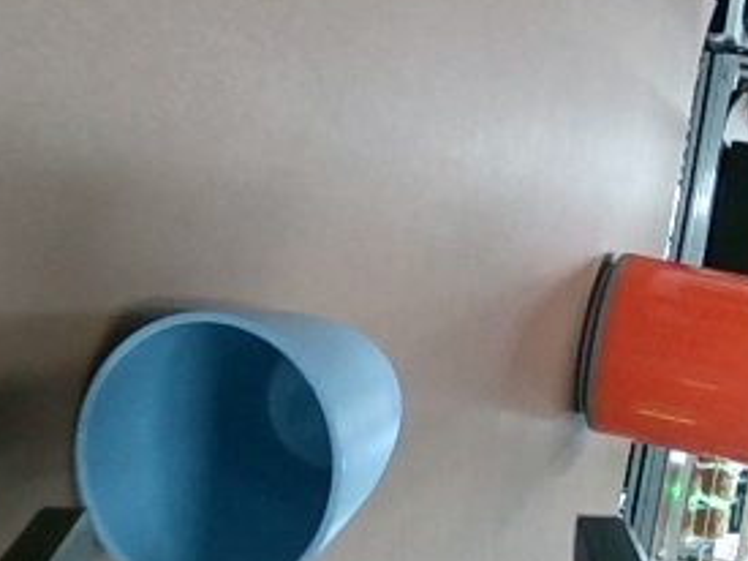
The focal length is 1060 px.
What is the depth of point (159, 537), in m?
0.305
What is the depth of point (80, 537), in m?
0.151
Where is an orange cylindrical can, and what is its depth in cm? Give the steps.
Position in the image: (697, 358)
Edges: (680, 447), (714, 271)
Apparent size = √((714 − 680)² + (447 − 271)²) = 179 px
Actual size ≈ 16.9 cm
Distance = focal length × actual size ÷ apparent size = 1060 × 16.9 ÷ 179 = 100.1 cm
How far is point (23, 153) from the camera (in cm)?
25.6
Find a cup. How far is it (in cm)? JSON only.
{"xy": [238, 434], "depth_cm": 36.5}
